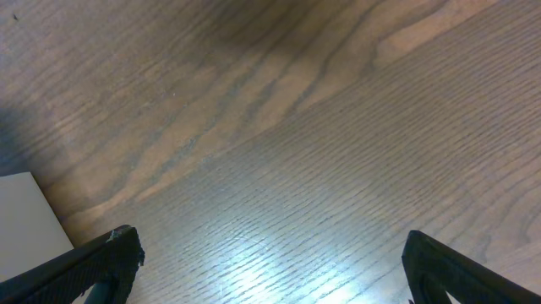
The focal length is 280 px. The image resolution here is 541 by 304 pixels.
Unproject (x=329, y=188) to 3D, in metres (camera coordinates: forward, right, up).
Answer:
(0.219, 0.049, -0.030)

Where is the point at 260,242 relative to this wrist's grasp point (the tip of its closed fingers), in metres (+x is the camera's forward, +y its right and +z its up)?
(0.132, -0.006, -0.041)

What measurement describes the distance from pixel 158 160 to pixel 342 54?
0.552ft

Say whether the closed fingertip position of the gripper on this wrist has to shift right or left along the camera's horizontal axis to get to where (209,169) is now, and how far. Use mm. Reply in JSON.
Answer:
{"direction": "left", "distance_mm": 47}

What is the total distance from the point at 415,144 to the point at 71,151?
279 millimetres

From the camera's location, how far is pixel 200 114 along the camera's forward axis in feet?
0.715

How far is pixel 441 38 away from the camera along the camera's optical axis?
0.204m

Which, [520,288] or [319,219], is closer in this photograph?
[520,288]

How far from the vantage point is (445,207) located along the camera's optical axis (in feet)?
0.711

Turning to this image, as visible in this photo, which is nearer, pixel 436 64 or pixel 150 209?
pixel 436 64

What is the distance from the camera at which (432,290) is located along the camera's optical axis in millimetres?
83

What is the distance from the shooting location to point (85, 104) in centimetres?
22.1

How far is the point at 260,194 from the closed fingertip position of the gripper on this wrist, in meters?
0.128

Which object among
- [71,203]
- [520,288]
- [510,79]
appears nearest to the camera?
[520,288]

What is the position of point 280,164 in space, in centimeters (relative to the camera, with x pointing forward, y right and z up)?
(21.9, 1.0, -1.1)

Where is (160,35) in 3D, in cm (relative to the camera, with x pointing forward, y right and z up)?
(21.3, -8.4, 9.1)

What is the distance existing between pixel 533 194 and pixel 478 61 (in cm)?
11.3

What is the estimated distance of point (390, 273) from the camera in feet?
0.735

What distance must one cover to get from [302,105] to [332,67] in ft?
0.121

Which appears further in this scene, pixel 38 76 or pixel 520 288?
pixel 38 76

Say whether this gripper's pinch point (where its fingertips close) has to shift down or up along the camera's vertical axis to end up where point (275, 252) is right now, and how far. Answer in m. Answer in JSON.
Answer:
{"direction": "down", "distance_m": 0.049}

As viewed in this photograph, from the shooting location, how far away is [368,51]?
207 mm

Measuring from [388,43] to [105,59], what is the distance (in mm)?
221

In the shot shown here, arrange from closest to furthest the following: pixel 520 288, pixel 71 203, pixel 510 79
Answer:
pixel 520 288 < pixel 510 79 < pixel 71 203

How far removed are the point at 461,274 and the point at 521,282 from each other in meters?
0.230

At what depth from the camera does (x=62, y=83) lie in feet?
0.724

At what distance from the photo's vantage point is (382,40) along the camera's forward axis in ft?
0.676
